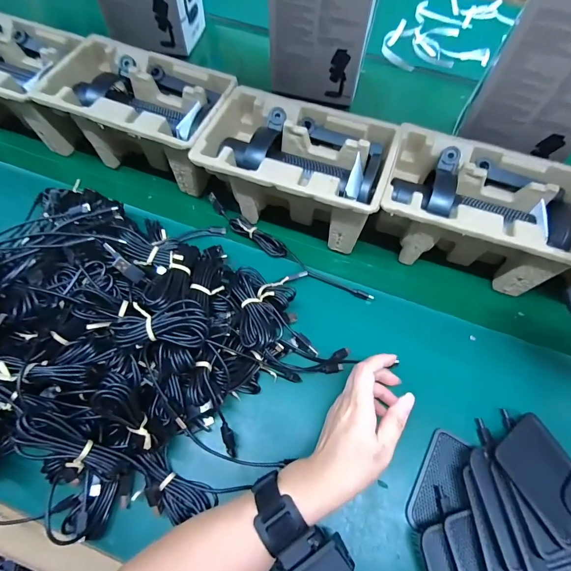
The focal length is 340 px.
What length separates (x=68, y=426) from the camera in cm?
29.0

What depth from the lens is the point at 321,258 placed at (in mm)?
458

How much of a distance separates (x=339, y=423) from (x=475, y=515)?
0.154 meters

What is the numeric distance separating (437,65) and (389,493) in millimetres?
743

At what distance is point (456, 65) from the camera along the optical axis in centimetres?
66.4

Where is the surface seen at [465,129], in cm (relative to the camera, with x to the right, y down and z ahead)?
(26.5, -23.0, 50.3)

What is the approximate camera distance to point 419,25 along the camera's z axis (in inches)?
28.51

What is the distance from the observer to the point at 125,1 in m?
0.584

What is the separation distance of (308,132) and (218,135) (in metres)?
0.115

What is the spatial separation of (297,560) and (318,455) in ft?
0.258

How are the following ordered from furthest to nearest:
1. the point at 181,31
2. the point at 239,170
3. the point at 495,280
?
the point at 181,31 > the point at 495,280 > the point at 239,170

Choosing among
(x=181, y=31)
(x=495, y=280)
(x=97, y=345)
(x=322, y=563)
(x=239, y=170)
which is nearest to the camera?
(x=322, y=563)

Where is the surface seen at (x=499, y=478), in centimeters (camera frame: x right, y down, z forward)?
(20.5, 18.5, 32.6)

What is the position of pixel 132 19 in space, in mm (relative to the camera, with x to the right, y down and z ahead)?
(-272, -474, 607)

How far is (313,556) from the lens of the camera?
275 mm

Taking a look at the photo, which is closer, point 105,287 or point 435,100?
point 105,287

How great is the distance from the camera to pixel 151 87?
47.1 cm

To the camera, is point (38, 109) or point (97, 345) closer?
point (97, 345)

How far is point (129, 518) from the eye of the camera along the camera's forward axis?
1.031 ft

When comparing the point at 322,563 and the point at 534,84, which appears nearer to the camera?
the point at 322,563

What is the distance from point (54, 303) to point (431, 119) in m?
0.692

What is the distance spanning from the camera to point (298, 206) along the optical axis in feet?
1.482

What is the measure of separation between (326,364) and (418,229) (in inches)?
7.48
